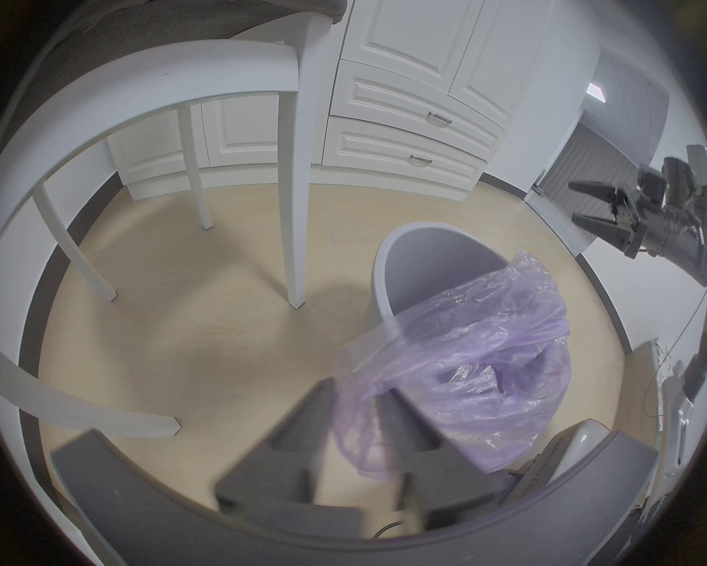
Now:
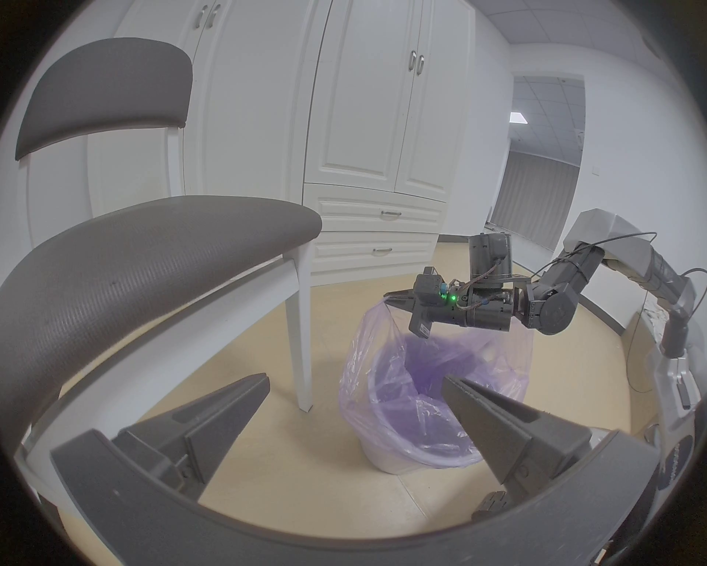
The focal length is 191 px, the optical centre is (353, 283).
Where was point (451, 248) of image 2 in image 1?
[494, 193]
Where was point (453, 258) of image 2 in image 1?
[495, 205]
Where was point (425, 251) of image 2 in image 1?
[468, 177]
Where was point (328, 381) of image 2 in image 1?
[328, 279]
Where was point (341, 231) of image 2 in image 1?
[377, 124]
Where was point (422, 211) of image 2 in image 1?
[475, 129]
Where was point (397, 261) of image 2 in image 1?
[434, 178]
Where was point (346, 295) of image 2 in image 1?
[369, 199]
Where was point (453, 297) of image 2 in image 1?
moved
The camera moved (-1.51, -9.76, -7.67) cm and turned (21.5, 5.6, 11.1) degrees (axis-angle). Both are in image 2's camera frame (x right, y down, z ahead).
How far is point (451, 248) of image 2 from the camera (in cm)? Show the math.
Same point in image 1: (494, 193)
Lens distortion: too large to triangulate
Estimated depth ~ 180.6 cm
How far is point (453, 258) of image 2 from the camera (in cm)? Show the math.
Same point in image 1: (495, 205)
Lens distortion: too large to triangulate
Estimated depth ~ 154.5 cm
